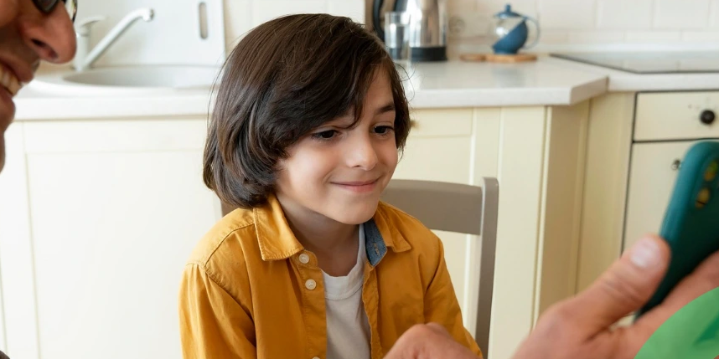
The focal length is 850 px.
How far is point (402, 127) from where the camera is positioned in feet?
4.57

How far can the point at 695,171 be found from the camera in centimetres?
48

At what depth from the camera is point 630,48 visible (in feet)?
9.23

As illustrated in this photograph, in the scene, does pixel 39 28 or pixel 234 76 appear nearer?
pixel 39 28

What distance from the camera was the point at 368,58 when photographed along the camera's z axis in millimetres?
1230

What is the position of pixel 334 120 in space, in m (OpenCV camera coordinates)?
(-0.03, -0.08, 1.19)

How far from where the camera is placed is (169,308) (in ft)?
6.27

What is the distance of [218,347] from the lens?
114 centimetres

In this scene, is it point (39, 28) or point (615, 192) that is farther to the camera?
point (615, 192)

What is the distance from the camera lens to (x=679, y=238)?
1.62ft

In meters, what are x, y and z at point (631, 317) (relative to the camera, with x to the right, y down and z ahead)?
(0.18, 0.09, 0.57)

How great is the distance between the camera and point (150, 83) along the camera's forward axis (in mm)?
2259

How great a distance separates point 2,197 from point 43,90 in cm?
25

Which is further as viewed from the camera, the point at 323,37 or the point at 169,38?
the point at 169,38

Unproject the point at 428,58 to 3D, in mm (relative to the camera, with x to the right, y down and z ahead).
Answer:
(197, -345, 2449)

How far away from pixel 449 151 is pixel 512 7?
915mm

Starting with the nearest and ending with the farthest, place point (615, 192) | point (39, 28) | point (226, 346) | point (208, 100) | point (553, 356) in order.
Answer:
point (553, 356) < point (39, 28) < point (226, 346) < point (208, 100) < point (615, 192)

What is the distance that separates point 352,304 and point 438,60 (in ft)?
4.37

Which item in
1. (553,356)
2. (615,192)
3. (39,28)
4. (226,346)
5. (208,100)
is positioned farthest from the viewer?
(615,192)

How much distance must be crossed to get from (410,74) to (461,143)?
0.99 ft

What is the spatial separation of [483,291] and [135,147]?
33.5 inches

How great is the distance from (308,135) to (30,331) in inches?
39.8

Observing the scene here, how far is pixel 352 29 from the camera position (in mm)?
1259
